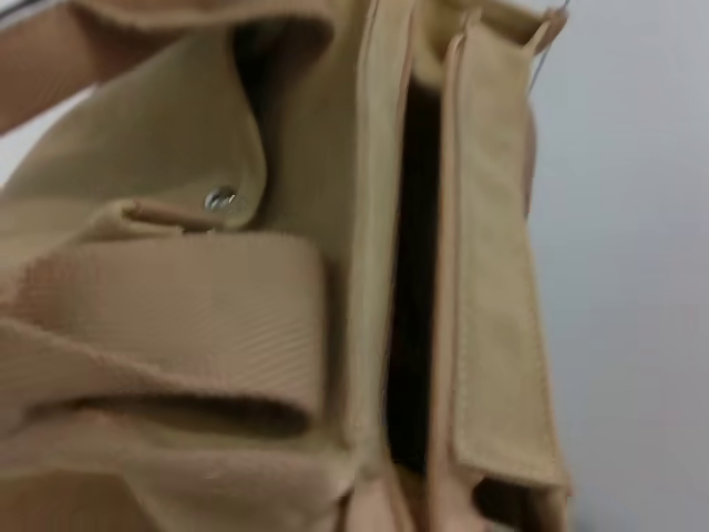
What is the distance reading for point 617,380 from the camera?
0.479 meters

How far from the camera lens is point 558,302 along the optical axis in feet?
1.690

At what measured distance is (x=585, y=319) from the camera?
0.501 meters

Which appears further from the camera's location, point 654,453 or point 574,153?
point 574,153

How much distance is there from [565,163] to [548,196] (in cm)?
2.9

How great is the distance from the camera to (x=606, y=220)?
0.504 metres

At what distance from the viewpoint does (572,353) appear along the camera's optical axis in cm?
50.2

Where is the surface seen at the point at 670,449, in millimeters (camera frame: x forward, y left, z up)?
(451, -205, -121)

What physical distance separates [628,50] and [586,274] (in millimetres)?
175

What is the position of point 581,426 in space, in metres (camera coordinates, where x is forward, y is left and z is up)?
(0.489, -0.158, -0.115)

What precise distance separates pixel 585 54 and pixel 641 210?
139 millimetres

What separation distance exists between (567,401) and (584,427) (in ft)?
0.069

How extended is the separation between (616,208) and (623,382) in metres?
0.127

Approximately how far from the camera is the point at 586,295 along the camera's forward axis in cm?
50.3

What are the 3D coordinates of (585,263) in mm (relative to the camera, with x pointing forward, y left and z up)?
(508, -168, 3)

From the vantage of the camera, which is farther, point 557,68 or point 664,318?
point 557,68

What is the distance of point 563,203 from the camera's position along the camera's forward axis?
1.731 feet

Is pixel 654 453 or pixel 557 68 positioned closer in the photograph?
pixel 654 453

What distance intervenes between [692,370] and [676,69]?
0.218m

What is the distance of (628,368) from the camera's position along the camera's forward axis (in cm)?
47.6

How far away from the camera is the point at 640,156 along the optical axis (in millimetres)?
497
